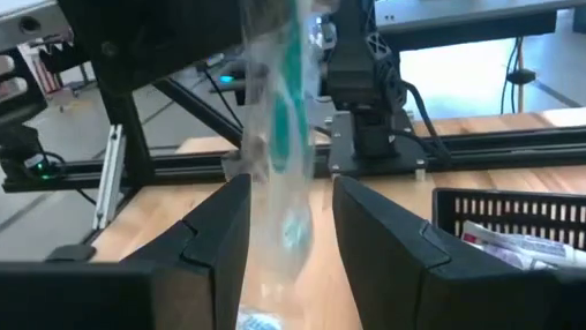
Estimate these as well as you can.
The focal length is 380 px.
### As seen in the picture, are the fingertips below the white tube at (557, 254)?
No

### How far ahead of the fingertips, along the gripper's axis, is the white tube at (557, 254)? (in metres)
Approx. 0.149 m

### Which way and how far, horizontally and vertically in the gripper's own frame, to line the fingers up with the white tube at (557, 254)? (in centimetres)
22.8 cm right / 14.8 cm down

